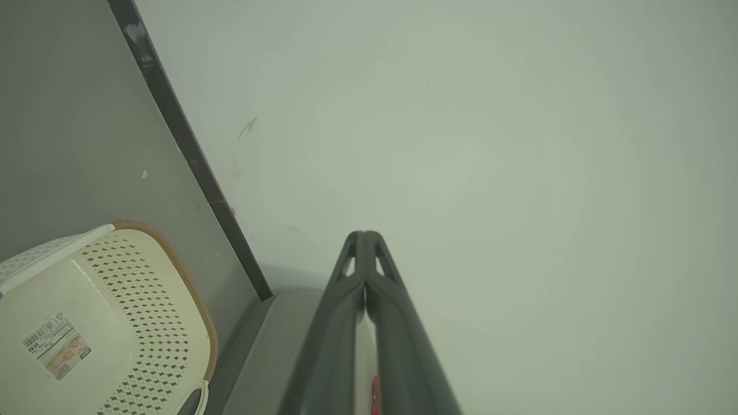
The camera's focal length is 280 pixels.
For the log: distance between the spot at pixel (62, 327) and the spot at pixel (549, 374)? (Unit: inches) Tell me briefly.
Just about 45.3in.
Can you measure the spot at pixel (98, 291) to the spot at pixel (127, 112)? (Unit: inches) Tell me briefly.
Estimated: 11.9in.
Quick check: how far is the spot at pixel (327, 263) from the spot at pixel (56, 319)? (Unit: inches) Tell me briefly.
They're about 19.2in apart.
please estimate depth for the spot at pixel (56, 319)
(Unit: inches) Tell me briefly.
Approximately 13.9in.
